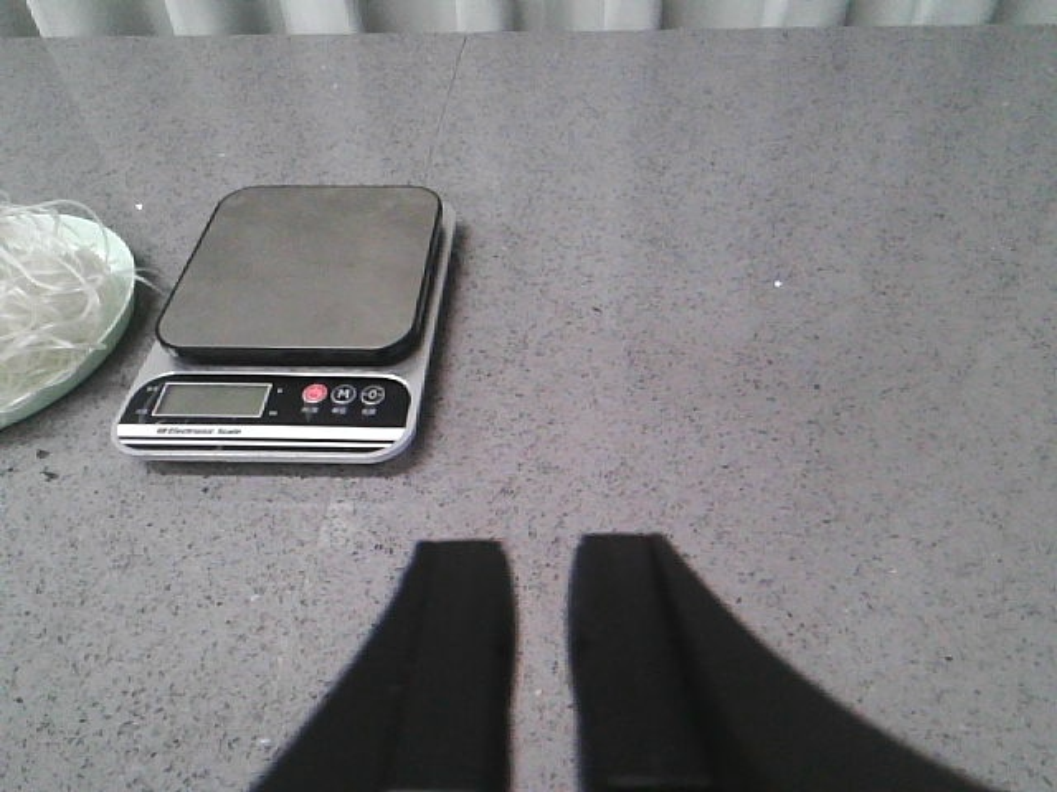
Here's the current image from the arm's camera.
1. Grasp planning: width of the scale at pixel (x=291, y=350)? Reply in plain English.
Best guess: 14.3 cm.
